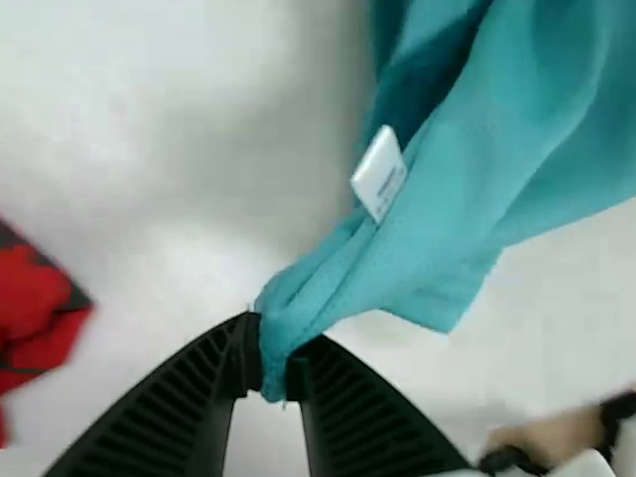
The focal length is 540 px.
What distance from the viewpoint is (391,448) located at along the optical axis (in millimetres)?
87

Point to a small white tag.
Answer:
(379, 176)

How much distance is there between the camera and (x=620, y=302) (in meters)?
0.208

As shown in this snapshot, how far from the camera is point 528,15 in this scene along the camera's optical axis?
0.143 metres

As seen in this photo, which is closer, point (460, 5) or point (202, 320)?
point (460, 5)

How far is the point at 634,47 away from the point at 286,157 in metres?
0.102

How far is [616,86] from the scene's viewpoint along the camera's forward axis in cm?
15.7

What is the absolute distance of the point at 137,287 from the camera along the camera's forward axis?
0.630 ft

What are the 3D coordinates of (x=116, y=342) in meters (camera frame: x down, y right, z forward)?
(0.040, -0.077, 0.201)

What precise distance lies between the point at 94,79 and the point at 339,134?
77mm

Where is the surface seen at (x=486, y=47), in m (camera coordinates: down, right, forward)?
(-0.048, 0.042, 0.139)

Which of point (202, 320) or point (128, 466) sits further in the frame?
point (202, 320)

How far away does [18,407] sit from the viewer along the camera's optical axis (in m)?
0.211

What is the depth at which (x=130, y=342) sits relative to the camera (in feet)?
0.662

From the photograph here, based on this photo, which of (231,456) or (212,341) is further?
(231,456)

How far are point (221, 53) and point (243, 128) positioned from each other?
2.3 cm

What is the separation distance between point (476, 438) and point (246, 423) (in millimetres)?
98

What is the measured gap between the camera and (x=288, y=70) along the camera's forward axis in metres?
0.163
